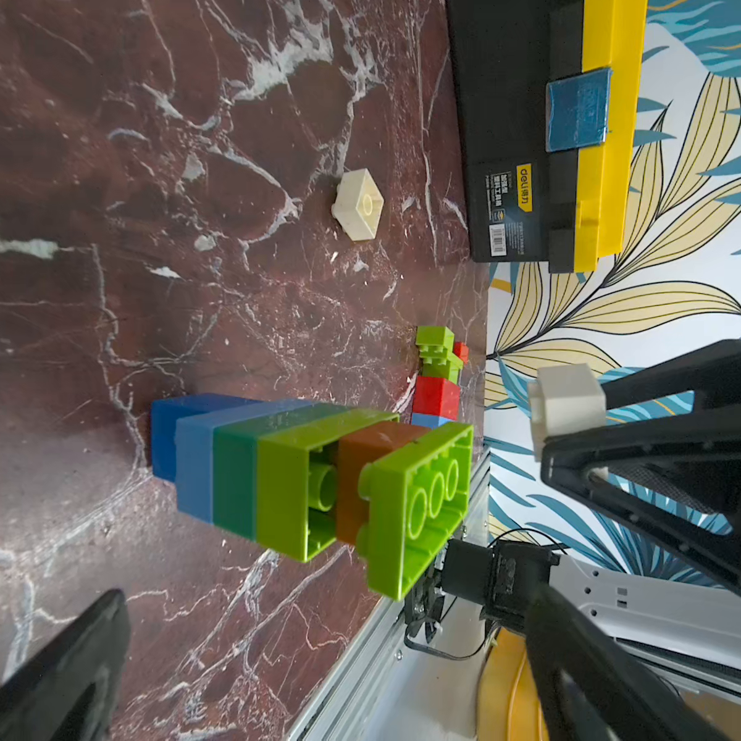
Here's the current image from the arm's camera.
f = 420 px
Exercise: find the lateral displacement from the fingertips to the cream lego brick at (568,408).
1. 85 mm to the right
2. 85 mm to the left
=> 1. 85 mm to the right
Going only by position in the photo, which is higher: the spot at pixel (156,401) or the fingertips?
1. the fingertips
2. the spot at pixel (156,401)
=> 2. the spot at pixel (156,401)
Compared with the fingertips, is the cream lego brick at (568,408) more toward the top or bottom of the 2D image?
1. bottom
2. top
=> 2. top
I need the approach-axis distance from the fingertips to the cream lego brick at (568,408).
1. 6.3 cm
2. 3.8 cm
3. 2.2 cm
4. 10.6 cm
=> 1. 6.3 cm
